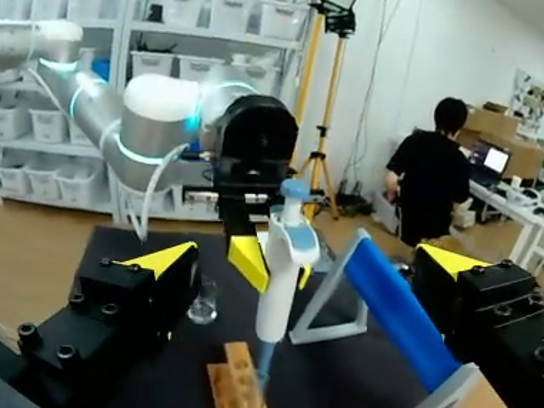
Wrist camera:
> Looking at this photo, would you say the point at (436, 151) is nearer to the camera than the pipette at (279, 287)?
no
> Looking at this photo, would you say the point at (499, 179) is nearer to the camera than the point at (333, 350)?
no
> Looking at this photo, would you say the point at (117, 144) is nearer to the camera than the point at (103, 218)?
yes
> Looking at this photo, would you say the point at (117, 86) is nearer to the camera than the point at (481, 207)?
yes
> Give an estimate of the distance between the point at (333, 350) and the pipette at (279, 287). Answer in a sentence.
A straight line from the point at (333, 350) to the pipette at (279, 287) would be 0.44 meters long.
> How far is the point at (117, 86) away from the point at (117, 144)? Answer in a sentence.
The real-world distance between the point at (117, 86) and the point at (117, 144) is approximately 1.55 meters.
